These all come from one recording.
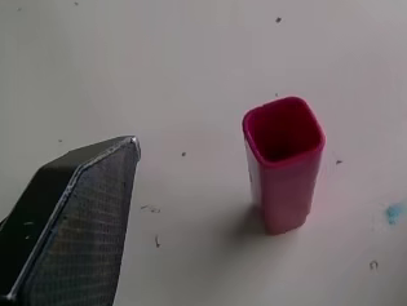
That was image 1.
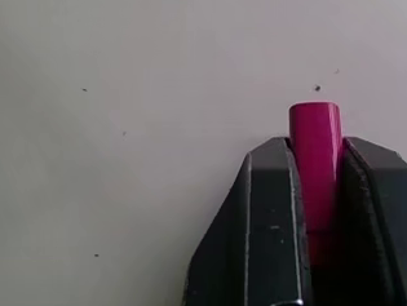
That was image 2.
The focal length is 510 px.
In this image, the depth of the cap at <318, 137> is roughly 9.0 centimetres.
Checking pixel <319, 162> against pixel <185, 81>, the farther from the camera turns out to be pixel <185, 81>.
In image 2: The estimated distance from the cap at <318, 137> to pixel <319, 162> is 0.5 centimetres.
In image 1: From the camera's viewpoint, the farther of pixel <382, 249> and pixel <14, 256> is pixel <382, 249>.
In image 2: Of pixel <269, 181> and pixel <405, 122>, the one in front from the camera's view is pixel <269, 181>.
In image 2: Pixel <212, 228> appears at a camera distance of 7.4 centimetres.
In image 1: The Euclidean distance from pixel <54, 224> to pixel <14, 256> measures 0.7 centimetres.
